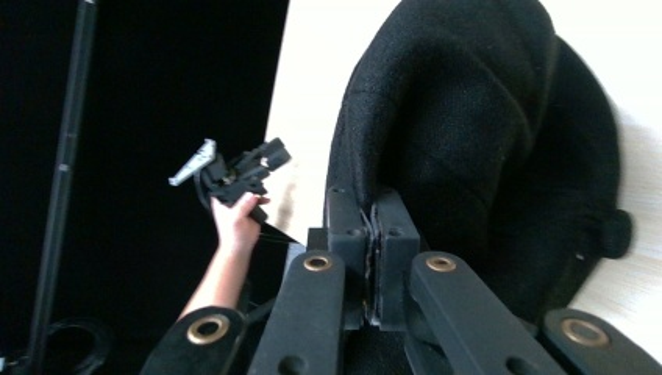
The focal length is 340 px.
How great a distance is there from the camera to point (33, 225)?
2.954ft

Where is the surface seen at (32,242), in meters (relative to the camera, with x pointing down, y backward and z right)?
(0.148, -0.912, -0.808)

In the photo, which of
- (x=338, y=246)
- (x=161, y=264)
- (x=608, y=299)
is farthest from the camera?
(x=161, y=264)

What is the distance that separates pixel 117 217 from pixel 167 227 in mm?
145

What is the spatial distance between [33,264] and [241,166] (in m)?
0.81

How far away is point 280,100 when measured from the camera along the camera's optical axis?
77.2cm

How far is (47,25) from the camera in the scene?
79.1 centimetres

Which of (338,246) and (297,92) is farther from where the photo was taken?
(297,92)

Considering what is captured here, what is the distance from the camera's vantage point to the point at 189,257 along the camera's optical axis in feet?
3.84

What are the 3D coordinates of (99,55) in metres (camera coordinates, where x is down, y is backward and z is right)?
(-0.345, -0.871, -0.598)

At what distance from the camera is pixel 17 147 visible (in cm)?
83.3

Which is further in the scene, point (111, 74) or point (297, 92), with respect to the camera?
point (111, 74)

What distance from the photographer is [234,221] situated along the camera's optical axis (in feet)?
1.72

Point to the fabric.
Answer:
(434,135)

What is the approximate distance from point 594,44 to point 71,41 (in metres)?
1.04

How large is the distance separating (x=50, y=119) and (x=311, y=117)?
0.70m

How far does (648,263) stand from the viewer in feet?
0.68

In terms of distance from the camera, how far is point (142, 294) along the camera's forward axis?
3.730ft
